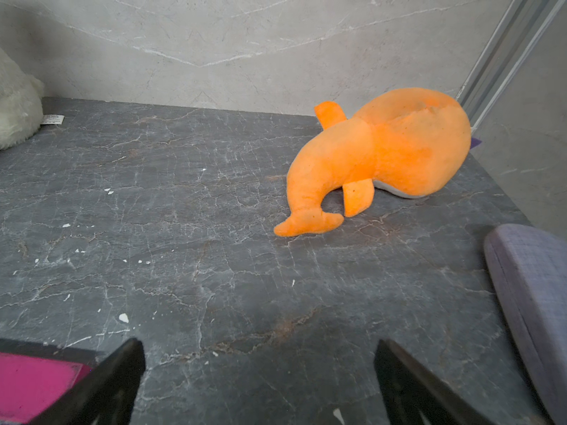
Q1. Please tell me whether the magenta block near (16, 383) or the table near (193, 239) is farther from the camera.
A1. The table.

Q2. the depth at the surface at (112, 199), in centimetres?
A2. 24.0cm.

Q3. Please tell me the depth of the surface at (313, 24) as seen from the camera. (in centimetres)
A3. 35.6cm.

Q4. From the camera, how far is the surface at (172, 96), in centimetres?
A4. 40.4cm.

Q5. Order the surface at (257, 191) and the surface at (168, 110) by distance to the camera: which is closest?
A5. The surface at (257, 191).

Q6. Need depth of the surface at (537, 237) from the camera. (in centimetres)
A6. 21.2cm.

Q7. depth from camera for the surface at (97, 245)
(in centimetres)
A7. 20.3cm.

